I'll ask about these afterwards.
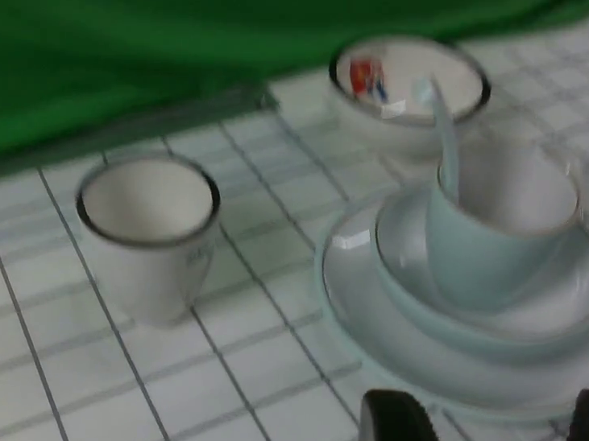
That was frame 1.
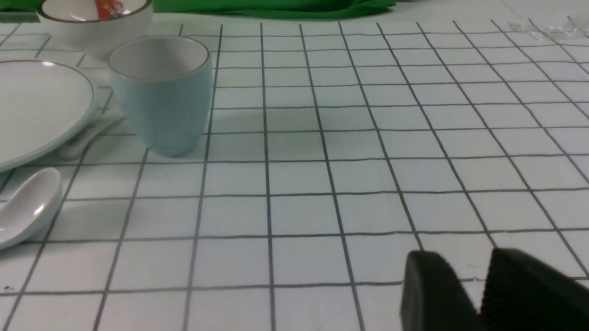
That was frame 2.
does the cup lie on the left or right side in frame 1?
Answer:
left
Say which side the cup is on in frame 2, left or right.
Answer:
left
